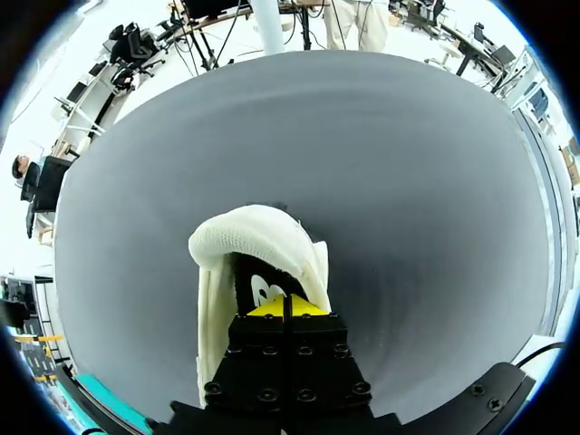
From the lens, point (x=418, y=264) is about 16.1 cm away.
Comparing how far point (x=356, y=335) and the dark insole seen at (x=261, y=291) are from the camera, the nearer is the dark insole seen at (x=261, y=291).
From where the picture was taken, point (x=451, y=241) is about 16.0 cm away.
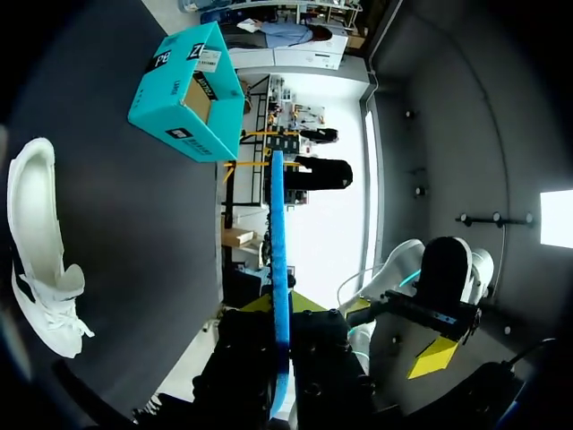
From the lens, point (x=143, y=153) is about 33.6 cm away.
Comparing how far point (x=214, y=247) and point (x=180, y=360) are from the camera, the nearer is point (x=214, y=247).
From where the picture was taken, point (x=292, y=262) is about 315.2 cm away.
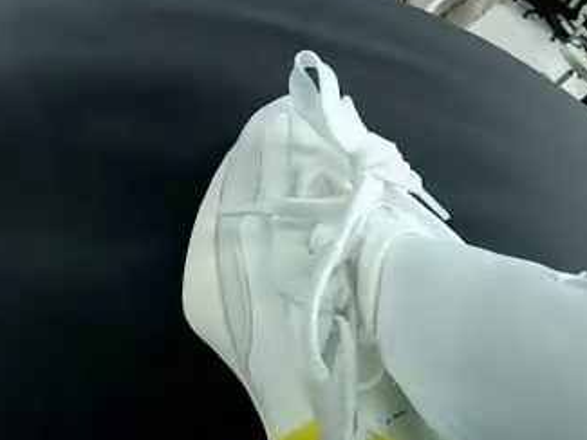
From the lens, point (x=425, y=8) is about 125.3 cm away.
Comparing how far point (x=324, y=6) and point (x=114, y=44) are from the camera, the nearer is point (x=114, y=44).
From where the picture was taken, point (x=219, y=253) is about 16.8 cm away.
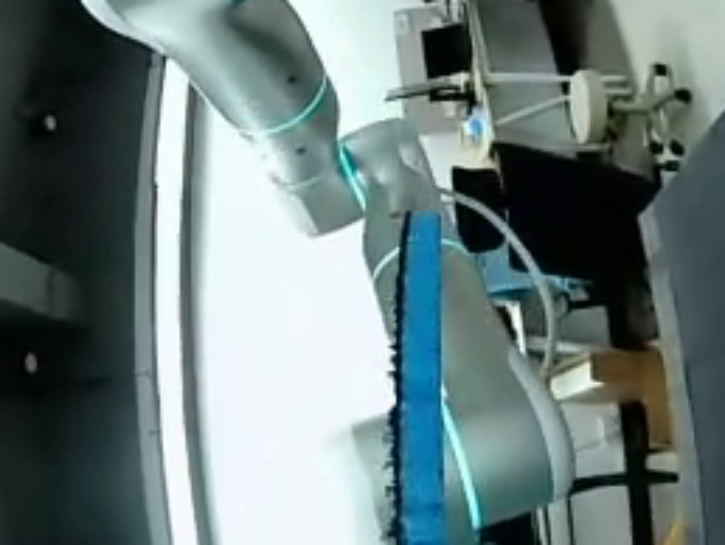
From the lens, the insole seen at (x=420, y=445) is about 7.8 cm away.
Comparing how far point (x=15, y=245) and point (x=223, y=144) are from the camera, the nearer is point (x=15, y=245).
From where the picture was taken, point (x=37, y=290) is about 270.3 cm away.
